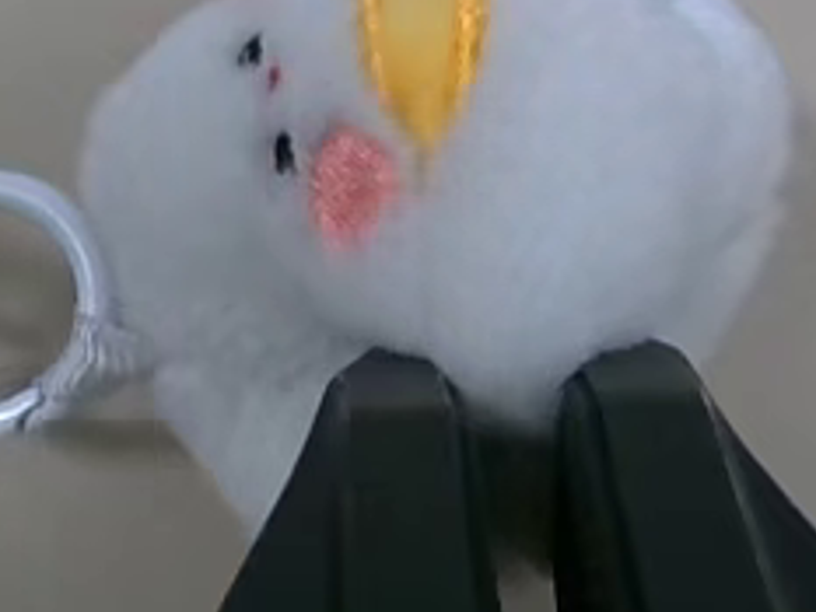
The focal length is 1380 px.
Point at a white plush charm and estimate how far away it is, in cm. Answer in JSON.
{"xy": [474, 155], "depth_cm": 8.9}
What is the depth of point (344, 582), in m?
0.068
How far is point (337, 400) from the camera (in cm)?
8.0
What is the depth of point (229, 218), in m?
0.099
